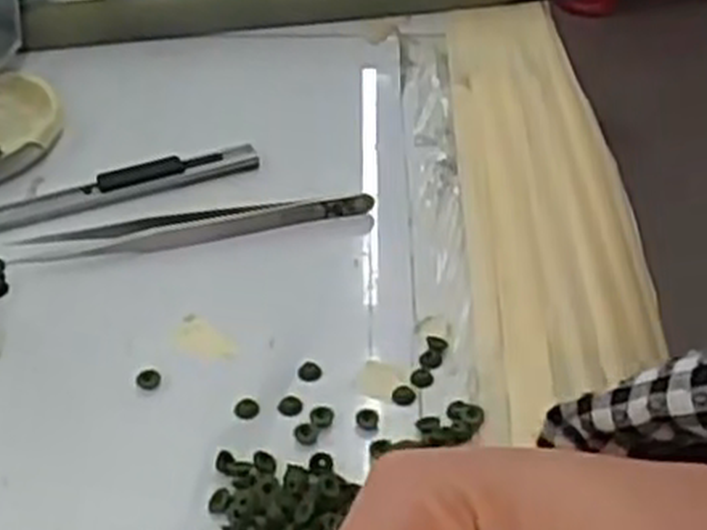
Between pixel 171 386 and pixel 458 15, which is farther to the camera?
pixel 458 15

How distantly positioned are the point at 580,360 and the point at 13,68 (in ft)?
0.92

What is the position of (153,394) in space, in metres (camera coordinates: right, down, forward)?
(-0.061, 0.039, 0.334)

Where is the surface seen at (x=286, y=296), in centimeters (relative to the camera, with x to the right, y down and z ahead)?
(-2.2, 1.0, 36.6)

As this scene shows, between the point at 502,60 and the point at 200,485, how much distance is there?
0.26m

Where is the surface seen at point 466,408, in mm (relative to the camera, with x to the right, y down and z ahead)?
(34, 43, 324)

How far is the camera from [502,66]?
0.47 metres

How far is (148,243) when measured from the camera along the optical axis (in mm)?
384

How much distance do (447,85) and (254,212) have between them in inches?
4.89

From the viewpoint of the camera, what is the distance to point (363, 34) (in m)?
0.51

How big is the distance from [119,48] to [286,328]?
0.685 feet

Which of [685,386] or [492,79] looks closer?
[685,386]

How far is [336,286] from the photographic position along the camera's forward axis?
1.222ft

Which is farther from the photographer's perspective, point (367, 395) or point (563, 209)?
point (563, 209)

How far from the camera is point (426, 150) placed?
1.429 feet

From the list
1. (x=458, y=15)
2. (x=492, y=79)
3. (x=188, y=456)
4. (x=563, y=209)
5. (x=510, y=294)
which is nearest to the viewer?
(x=188, y=456)

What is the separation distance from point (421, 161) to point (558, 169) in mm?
55

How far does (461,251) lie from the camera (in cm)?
37.9

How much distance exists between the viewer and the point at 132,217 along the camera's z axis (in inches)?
15.44

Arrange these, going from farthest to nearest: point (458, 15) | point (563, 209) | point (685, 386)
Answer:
point (458, 15), point (563, 209), point (685, 386)

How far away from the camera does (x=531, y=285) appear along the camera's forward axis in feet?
1.19

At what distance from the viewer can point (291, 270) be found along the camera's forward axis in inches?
14.98

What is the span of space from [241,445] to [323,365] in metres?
0.04
